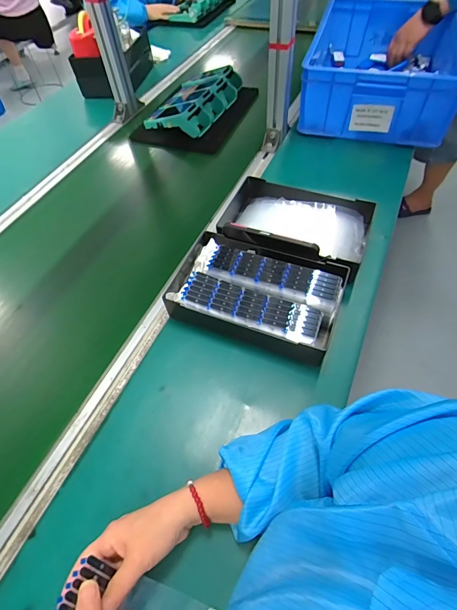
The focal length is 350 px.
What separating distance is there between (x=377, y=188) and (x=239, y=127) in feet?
1.280

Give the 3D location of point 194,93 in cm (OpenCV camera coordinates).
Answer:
(-9.0, -56.4, 92.7)

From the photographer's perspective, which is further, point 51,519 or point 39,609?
point 51,519

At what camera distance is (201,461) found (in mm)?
456

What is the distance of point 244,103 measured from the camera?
0.978 metres

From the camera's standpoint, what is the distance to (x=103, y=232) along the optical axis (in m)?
0.747

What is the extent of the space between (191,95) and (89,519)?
961mm

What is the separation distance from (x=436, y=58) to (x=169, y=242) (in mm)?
917

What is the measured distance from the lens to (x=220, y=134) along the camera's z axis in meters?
0.891

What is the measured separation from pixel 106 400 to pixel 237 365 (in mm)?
196

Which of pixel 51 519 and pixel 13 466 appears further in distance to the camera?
pixel 13 466

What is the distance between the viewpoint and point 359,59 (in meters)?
1.045

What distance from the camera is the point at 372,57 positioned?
102.6cm

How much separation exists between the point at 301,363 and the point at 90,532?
1.112 feet

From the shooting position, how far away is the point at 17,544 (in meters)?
0.404

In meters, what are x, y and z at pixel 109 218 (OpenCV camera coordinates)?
(-0.271, -0.196, 0.785)

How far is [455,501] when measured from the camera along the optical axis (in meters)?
0.179

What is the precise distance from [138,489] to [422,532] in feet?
1.144

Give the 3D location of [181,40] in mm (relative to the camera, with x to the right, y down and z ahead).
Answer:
(-176, -1000, 1308)

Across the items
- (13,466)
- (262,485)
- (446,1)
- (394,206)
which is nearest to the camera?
(262,485)

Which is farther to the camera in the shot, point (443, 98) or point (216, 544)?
point (443, 98)

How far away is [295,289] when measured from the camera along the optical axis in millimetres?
519

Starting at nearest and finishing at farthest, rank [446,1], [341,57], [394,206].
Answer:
[394,206], [446,1], [341,57]
